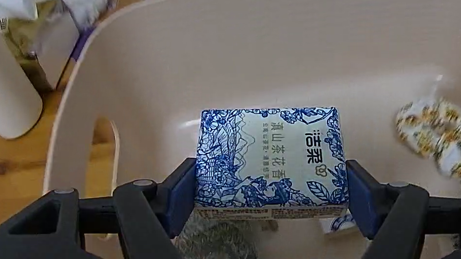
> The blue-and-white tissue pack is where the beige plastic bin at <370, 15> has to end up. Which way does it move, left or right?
left
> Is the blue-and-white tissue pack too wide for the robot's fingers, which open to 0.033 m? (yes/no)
yes
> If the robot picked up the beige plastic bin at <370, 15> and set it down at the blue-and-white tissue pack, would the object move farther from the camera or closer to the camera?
closer
